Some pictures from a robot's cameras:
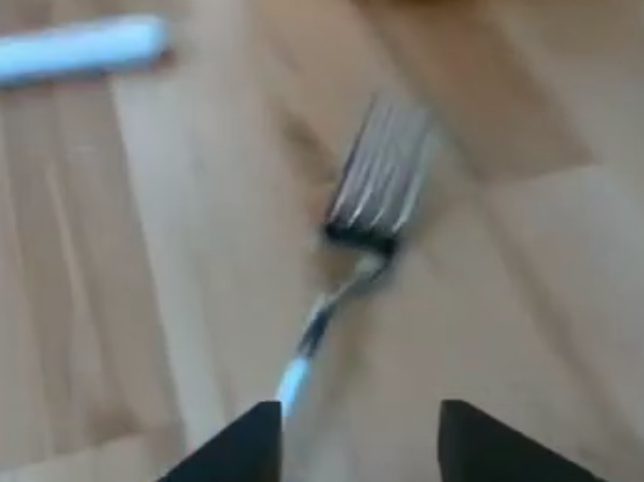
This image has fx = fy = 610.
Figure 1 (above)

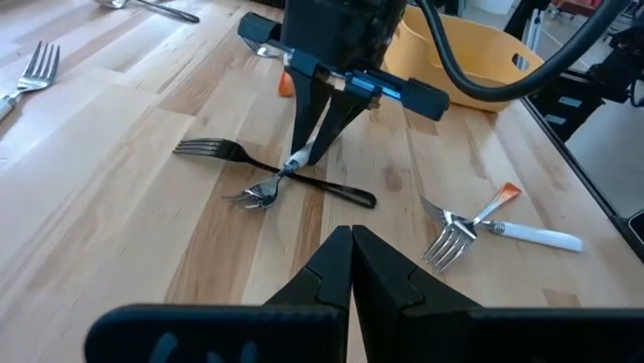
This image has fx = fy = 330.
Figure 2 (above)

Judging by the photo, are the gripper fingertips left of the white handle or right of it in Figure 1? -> Right
